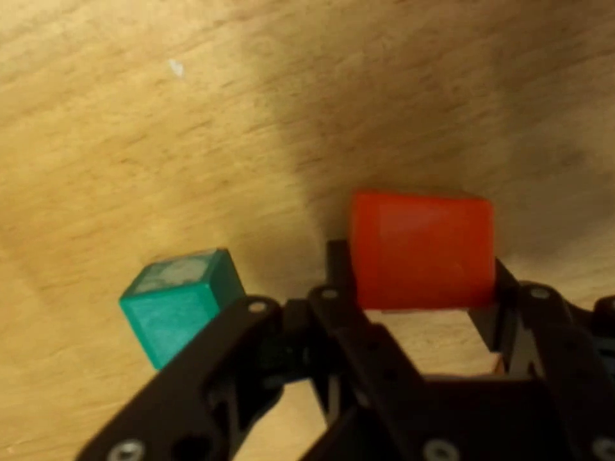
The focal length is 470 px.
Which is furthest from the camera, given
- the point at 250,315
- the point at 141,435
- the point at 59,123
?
the point at 59,123

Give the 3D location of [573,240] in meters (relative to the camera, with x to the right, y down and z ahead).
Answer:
(0.092, 0.003, 0.160)

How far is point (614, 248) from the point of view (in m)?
0.16

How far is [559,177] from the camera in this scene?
5.93 inches

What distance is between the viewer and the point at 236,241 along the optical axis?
0.17 metres

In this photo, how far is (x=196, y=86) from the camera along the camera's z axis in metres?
0.15

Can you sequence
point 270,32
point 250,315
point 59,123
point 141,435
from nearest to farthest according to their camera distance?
point 141,435 < point 250,315 < point 270,32 < point 59,123

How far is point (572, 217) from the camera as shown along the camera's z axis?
0.512ft

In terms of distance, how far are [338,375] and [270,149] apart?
84mm

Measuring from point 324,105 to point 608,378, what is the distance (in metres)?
0.11

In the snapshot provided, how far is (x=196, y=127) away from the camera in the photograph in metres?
0.16

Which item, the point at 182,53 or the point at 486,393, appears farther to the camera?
the point at 182,53

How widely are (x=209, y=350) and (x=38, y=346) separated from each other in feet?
0.47

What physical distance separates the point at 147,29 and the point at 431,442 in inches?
5.38

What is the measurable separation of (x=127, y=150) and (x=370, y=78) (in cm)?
8.5

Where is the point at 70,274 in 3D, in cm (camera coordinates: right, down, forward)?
(-9.3, 1.7, 18.8)

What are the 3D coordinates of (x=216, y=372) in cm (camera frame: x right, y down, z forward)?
(-1.8, 2.8, 9.5)

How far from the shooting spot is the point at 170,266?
6.83 inches

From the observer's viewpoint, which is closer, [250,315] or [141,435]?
[141,435]

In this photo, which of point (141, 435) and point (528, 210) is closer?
point (141, 435)

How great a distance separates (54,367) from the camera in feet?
0.70

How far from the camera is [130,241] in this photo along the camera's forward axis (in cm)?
17.9

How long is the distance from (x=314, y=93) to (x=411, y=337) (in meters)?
0.10
